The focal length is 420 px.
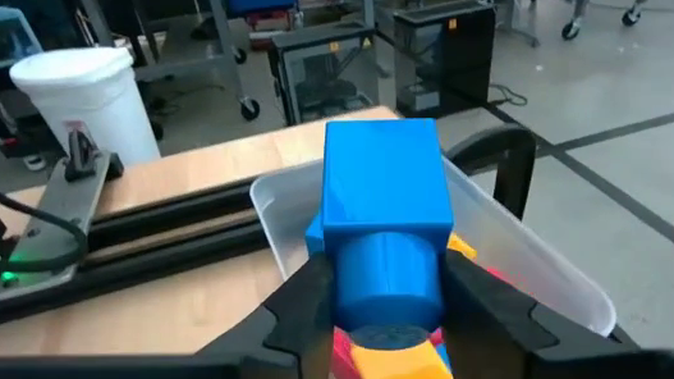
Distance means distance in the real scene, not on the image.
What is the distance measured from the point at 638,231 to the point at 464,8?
1.34m

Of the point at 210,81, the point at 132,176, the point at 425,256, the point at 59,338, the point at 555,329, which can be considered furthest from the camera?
the point at 210,81

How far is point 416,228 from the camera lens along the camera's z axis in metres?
0.10

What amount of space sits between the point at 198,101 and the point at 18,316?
2.59 meters

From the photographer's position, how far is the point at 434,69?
7.182 ft

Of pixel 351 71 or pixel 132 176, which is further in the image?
pixel 351 71

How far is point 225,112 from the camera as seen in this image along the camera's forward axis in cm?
253.6

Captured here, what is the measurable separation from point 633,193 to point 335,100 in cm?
137.0

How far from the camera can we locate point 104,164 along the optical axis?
398mm

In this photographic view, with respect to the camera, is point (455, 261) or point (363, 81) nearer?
point (455, 261)

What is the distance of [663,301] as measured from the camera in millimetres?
1207

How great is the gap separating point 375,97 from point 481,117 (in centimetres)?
59.5

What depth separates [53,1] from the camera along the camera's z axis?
1798mm

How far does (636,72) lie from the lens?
248.2 centimetres

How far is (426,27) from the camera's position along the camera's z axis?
204.8 cm

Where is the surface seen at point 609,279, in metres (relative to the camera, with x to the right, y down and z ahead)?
(0.872, 0.289, 1.294)

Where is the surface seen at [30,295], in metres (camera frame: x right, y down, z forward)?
(-0.207, 0.071, 0.281)

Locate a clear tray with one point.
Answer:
(549, 272)

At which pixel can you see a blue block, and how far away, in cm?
(381, 214), 9.8 cm
